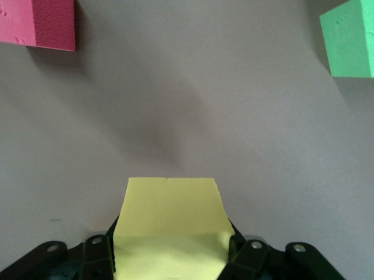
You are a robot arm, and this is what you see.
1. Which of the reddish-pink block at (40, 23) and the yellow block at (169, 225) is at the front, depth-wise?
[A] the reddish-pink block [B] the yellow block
[B]
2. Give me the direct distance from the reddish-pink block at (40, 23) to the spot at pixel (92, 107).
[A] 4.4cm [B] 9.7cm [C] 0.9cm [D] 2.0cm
[B]
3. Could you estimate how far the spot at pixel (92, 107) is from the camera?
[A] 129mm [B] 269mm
[B]
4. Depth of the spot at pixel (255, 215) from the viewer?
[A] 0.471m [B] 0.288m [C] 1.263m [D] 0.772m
[B]
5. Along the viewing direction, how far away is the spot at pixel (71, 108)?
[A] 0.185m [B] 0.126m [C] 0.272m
[C]
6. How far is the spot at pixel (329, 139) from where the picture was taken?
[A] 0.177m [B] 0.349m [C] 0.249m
[C]
